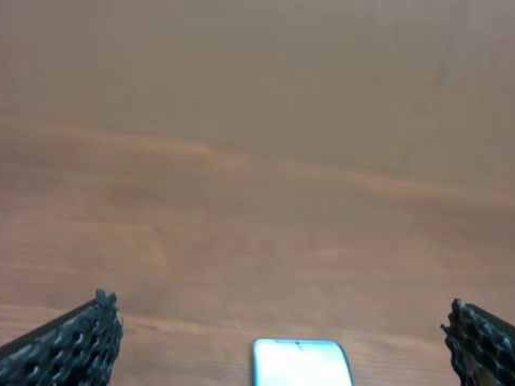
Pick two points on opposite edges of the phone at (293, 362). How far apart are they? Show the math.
Physical span ≈ 7.4 cm
Edges: (254, 362), (347, 362)
Span in the image = 347 - 254 = 93 px
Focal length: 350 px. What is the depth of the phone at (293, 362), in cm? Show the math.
Depth = focal length · physical span / span in the image = 350 · 7.4 / 93 = 27.8 cm
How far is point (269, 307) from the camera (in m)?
0.324
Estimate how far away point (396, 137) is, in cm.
63.7
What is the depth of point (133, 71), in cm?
55.6
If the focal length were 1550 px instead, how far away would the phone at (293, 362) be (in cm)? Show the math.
Depth = focal length · physical span / span in the image = 1550 · 7.4 / 93 = 123.3 cm
